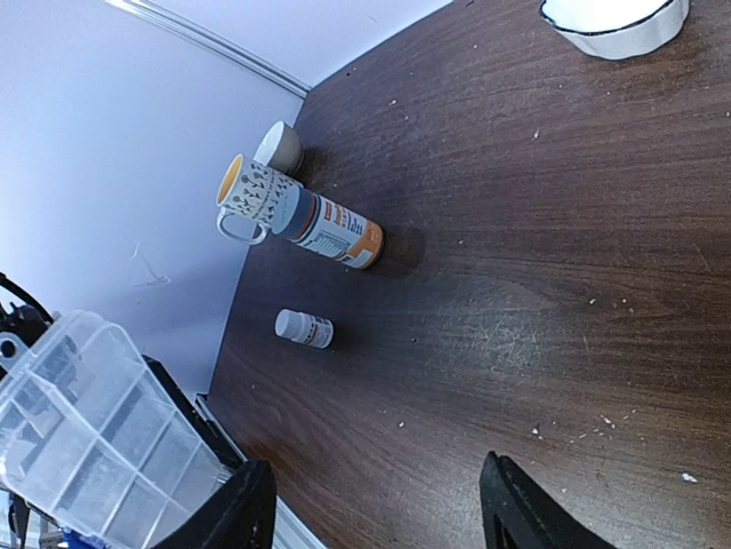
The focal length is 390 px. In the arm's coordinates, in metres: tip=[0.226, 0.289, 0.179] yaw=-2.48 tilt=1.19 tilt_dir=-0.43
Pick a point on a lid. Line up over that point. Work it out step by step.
Lid: at (288, 325)
Where the gripper would land: (591, 459)
Error right in the picture ≈ -0.251 m
Error up in the picture ≈ 0.159 m
Picture right, in the arm's axes = (cos(yaw), sin(yaw)) = (cos(-2.48), sin(-2.48)) = (-0.789, -0.614)
Picture up, in the arm's axes = (-sin(yaw), cos(yaw)) = (0.614, -0.789)
Move = error right × picture right + error up × picture up = -0.251 × (-0.789, -0.614) + 0.159 × (0.614, -0.789) = (0.296, 0.029) m
Target = tip + move = (0.226, 0.289) + (0.296, 0.029) = (0.522, 0.318) m
Distance to move = √(0.296² + 0.029²) = 0.297 m
Lined up to begin with (within 0.02 m)? 0.297 ≥ 0.02, so no
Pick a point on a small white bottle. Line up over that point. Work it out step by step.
Small white bottle: at (311, 331)
Where the gripper would land: (591, 459)
Error right in the picture ≈ -0.249 m
Error up in the picture ≈ 0.160 m
Picture right, in the arm's axes = (cos(yaw), sin(yaw)) = (cos(-2.48), sin(-2.48)) = (-0.789, -0.614)
Picture up, in the arm's axes = (-sin(yaw), cos(yaw)) = (0.614, -0.789)
Move = error right × picture right + error up × picture up = -0.249 × (-0.789, -0.614) + 0.160 × (0.614, -0.789) = (0.295, 0.027) m
Target = tip + move = (0.226, 0.289) + (0.295, 0.027) = (0.521, 0.316) m
Distance to move = √(0.295² + 0.027²) = 0.296 m
Lined up to begin with (within 0.02 m)? 0.296 ≥ 0.02, so no
